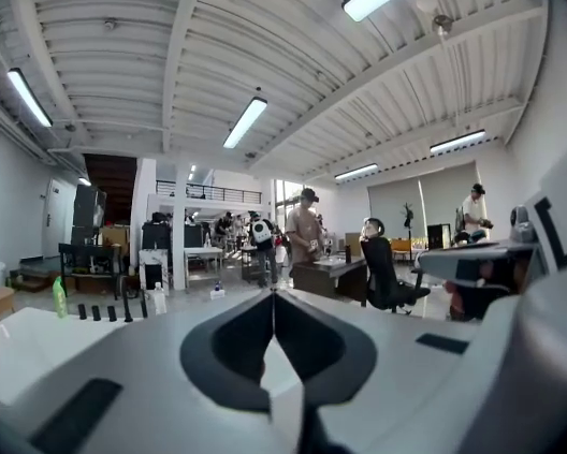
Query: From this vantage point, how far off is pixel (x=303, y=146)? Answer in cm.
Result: The depth is 307.8 cm.
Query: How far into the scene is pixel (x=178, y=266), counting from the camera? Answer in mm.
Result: Close to 2674 mm.
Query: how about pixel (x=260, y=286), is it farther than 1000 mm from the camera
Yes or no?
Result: Yes
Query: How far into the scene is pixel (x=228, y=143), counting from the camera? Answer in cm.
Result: It's 225.5 cm away.
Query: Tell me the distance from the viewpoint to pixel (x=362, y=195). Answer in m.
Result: Approximately 4.977 m.
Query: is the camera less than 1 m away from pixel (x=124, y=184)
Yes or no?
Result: No
